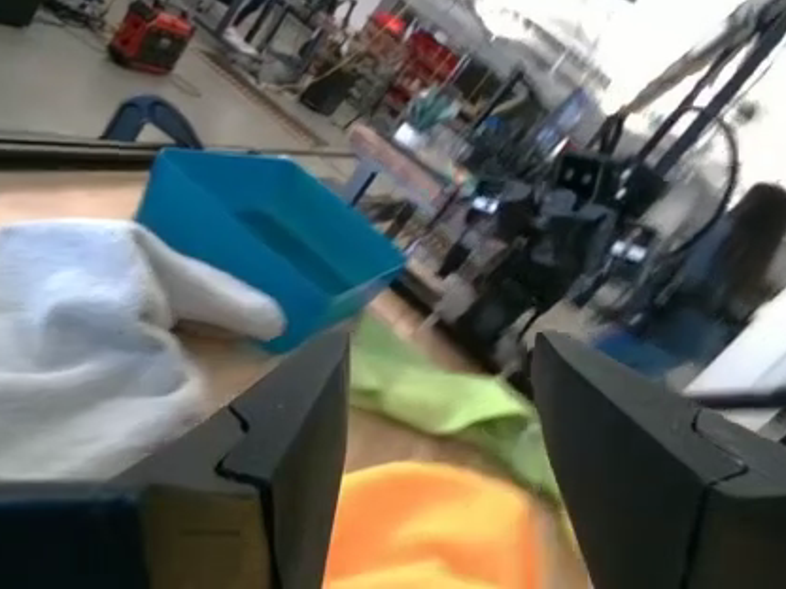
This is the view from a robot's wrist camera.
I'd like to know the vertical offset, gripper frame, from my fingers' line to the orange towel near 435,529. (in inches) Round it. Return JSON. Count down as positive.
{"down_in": 8}
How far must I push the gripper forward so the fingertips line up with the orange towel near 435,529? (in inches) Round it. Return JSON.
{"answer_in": 7}
